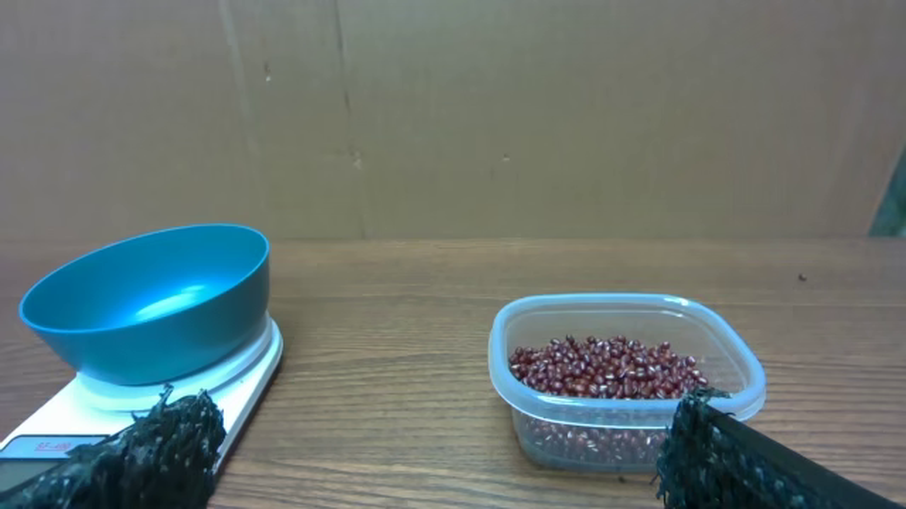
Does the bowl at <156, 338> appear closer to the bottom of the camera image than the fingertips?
No.
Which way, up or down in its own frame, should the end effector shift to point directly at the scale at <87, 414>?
Down.
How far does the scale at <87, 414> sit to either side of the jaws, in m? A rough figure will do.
Left 0.26 meters.
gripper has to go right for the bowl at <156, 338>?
No.
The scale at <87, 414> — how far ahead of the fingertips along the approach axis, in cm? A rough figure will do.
17 centimeters.
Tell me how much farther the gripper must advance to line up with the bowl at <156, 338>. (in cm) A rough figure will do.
17 centimeters.
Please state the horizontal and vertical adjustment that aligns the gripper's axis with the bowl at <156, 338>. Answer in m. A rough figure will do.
Left 0.19 meters / down 0.10 meters.
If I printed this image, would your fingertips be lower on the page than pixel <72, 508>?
No.
